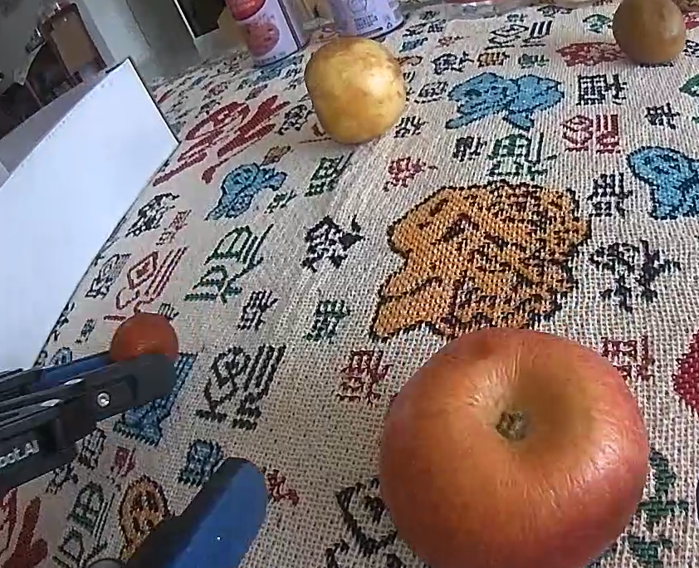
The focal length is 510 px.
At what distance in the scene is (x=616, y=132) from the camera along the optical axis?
22.5 centimetres

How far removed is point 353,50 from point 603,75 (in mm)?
152

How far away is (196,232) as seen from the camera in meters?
0.320

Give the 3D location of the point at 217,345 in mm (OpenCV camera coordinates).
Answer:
(-64, 28, 238)

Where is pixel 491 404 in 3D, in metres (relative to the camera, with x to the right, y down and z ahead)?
(0.030, 0.026, 0.106)

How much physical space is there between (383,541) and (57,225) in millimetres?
323

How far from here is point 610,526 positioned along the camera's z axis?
0.301 feet

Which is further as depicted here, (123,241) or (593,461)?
(123,241)

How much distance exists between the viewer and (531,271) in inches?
7.45

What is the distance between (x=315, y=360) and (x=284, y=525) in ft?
0.223

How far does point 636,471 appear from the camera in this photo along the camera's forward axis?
0.092 m

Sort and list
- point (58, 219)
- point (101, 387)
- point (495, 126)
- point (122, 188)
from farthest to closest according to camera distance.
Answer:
point (122, 188) > point (58, 219) > point (495, 126) > point (101, 387)

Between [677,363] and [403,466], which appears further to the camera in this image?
[677,363]

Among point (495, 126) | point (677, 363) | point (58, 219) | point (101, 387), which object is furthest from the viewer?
point (58, 219)

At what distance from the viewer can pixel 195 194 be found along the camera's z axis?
36.0 cm

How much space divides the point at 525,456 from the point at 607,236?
12.4 centimetres

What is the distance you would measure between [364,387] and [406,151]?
0.492 ft

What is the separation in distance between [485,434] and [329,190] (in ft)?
0.673

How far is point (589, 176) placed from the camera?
0.697 ft

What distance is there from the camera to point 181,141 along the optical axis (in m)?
0.451

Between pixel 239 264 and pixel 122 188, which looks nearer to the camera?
pixel 239 264

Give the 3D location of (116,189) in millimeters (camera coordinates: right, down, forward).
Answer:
(-195, -77, 387)

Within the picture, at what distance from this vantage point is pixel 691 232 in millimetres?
168
